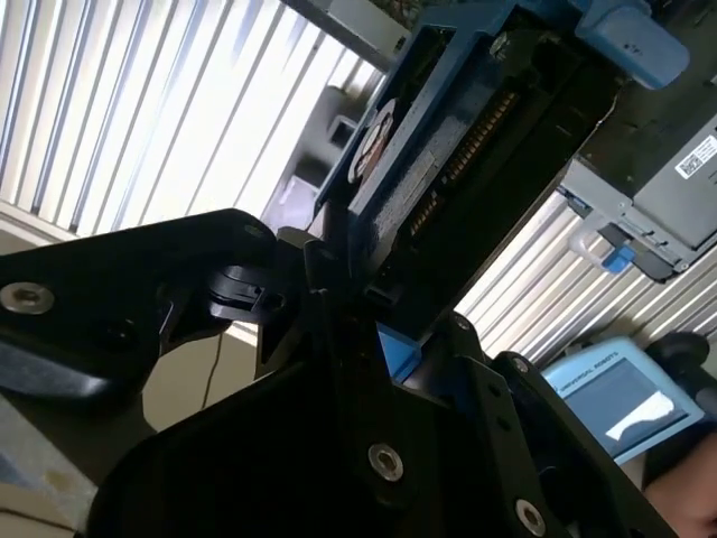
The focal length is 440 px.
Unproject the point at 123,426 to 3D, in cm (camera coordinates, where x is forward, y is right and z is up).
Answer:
(6.3, -3.4, -2.2)

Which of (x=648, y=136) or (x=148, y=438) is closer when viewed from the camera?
(x=148, y=438)

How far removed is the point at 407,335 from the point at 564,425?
1.59 inches

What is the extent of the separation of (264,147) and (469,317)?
308 mm

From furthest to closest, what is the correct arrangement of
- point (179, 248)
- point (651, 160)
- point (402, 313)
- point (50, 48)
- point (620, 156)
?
point (50, 48) → point (620, 156) → point (651, 160) → point (402, 313) → point (179, 248)

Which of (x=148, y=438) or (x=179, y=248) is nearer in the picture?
(x=148, y=438)

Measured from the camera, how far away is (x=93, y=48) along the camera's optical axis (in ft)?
1.29

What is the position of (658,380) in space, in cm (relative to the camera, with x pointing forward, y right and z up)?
(54.3, 37.1, -13.3)

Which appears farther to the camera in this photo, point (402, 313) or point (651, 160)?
point (651, 160)

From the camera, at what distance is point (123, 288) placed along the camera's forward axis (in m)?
0.07

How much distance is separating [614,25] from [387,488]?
86mm

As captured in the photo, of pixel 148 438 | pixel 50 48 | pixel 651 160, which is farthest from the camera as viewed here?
pixel 50 48

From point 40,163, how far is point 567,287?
58.9 centimetres

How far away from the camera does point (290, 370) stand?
3.19 inches

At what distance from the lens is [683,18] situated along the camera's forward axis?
12.93 inches

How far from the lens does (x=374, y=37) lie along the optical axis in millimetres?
238

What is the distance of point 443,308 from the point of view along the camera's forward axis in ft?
0.35

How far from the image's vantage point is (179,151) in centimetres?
44.0

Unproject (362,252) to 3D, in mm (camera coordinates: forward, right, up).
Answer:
(117, 1, 5)

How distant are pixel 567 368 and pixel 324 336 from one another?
0.53m

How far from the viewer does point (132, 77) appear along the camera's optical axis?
405 millimetres

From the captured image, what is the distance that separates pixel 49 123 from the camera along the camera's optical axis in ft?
1.40

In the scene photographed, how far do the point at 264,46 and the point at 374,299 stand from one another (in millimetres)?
363
